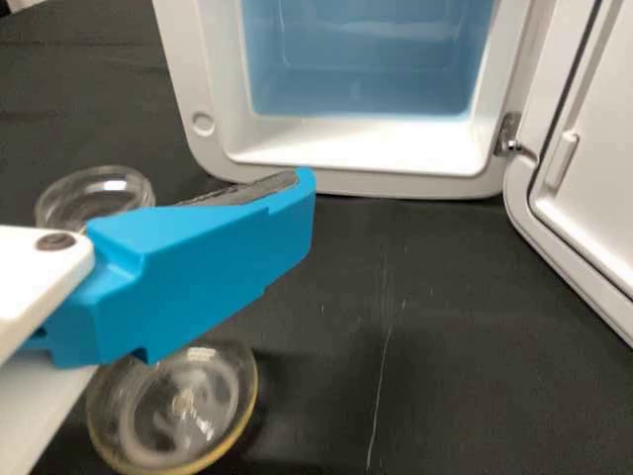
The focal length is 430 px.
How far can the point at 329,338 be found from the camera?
250 millimetres

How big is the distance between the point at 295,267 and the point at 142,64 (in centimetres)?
43.5

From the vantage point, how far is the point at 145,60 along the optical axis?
1.935ft

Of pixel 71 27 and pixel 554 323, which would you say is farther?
pixel 71 27

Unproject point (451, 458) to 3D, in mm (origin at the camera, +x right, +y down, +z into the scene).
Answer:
(60, 100, 195)

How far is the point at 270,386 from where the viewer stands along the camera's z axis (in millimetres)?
225

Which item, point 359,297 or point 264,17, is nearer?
point 359,297

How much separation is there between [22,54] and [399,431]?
2.335 ft

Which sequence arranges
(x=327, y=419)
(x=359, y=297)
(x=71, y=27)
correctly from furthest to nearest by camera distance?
(x=71, y=27), (x=359, y=297), (x=327, y=419)

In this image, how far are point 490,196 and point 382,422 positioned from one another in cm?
22.3

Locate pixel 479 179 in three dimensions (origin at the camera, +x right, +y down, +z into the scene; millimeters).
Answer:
(127, -44, 338)

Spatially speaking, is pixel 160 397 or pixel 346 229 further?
pixel 346 229

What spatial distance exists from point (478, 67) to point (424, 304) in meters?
0.23

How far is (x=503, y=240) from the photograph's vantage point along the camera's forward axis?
0.31 meters

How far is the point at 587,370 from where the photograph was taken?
0.23 metres

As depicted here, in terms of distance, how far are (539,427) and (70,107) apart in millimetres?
539

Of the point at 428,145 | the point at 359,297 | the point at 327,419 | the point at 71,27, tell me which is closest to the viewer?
the point at 327,419

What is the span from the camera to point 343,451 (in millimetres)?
198

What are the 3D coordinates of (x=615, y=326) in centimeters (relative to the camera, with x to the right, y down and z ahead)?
(16.7, 5.0, 24.3)

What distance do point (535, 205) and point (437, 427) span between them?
167 millimetres

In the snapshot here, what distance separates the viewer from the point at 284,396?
0.724ft

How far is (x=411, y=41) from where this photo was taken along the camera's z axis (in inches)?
17.78

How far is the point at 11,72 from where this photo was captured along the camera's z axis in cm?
57.6
